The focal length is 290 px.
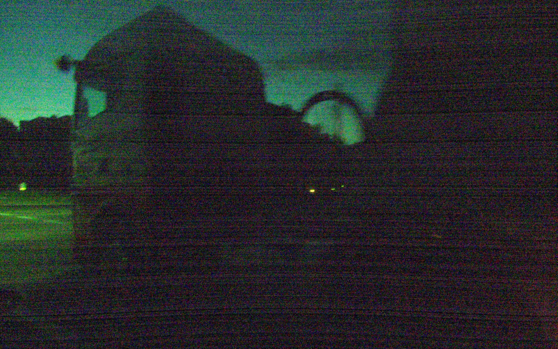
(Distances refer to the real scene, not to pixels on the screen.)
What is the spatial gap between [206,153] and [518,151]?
2.71m

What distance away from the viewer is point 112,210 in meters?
3.65

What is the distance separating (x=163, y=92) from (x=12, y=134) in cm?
3714

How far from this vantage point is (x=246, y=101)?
382 centimetres

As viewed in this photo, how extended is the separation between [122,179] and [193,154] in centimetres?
119

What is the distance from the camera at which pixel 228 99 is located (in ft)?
11.4

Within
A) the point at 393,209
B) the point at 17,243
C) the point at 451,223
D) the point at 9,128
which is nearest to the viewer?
the point at 451,223

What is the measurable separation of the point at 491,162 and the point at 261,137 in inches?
106

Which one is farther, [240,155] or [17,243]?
[17,243]

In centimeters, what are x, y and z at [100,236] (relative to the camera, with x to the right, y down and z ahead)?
(-237, 72, 380)

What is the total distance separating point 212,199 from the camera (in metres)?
3.18

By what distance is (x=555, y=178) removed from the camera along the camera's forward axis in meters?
1.72

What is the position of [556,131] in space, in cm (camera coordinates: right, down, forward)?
(179, -30, 184)

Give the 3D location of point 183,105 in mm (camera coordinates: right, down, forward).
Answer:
(-997, -745, 2979)

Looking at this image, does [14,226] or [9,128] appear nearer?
[14,226]

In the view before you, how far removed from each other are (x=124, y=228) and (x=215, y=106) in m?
1.88

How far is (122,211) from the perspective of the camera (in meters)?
3.51

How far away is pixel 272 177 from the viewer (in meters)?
4.29

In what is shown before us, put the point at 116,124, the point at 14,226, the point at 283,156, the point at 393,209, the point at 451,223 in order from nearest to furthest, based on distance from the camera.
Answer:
1. the point at 451,223
2. the point at 393,209
3. the point at 116,124
4. the point at 283,156
5. the point at 14,226

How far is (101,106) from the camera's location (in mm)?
3935

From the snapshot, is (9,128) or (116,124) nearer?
(116,124)

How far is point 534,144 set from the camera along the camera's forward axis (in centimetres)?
197

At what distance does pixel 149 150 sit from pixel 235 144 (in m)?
1.01
